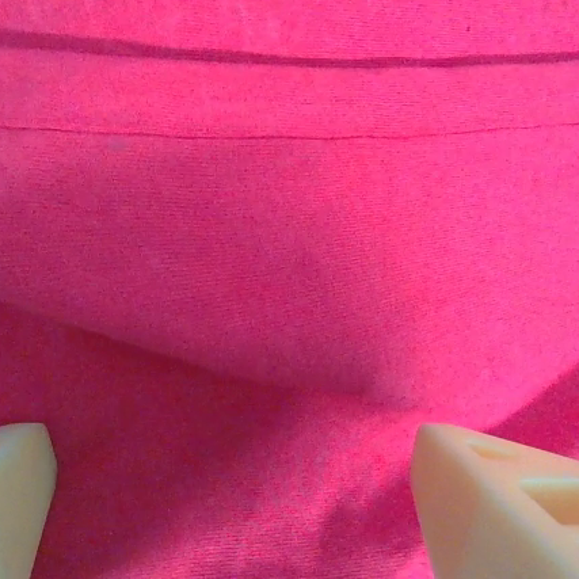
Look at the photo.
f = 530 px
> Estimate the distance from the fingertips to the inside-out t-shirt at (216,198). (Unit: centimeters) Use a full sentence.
The inside-out t-shirt at (216,198) is located 4.5 centimeters from the end effector's fingertips.
